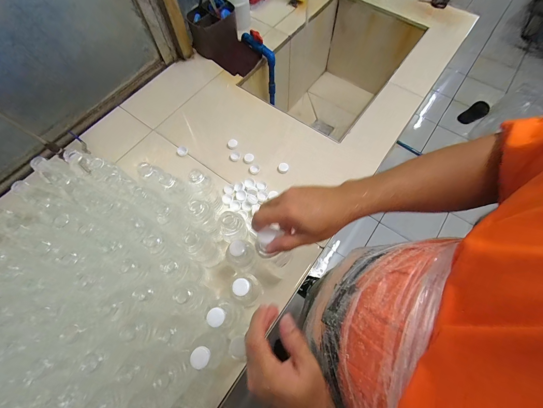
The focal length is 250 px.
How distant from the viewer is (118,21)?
26.88 inches

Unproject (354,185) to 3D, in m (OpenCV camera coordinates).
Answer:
(0.116, -0.026, 0.345)

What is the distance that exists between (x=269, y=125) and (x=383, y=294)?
2.198ft

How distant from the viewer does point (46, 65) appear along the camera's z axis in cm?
62.0

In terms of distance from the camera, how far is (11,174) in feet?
2.202

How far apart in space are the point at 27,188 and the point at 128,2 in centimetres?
56.7

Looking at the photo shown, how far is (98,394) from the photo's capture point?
0.350 meters

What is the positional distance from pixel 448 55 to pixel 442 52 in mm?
40

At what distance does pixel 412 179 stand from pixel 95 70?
0.861 meters

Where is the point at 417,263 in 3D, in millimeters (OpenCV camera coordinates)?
(165, 68, 279)

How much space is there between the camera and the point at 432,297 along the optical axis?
0.240m

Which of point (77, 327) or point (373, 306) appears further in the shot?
point (77, 327)

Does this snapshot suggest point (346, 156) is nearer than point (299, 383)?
No

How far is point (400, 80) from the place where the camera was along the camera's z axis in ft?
4.144

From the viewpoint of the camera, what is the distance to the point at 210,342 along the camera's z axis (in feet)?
1.402

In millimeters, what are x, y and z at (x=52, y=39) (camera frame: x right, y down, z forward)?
(-532, -400, 600)

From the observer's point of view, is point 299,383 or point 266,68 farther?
point 266,68

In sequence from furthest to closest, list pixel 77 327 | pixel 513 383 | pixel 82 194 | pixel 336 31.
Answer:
pixel 336 31, pixel 82 194, pixel 77 327, pixel 513 383

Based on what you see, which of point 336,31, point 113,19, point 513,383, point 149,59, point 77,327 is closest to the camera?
point 513,383

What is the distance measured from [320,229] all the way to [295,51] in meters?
1.298

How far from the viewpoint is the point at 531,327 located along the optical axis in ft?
0.516

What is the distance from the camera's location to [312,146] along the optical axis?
790mm

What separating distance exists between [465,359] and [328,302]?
0.581ft
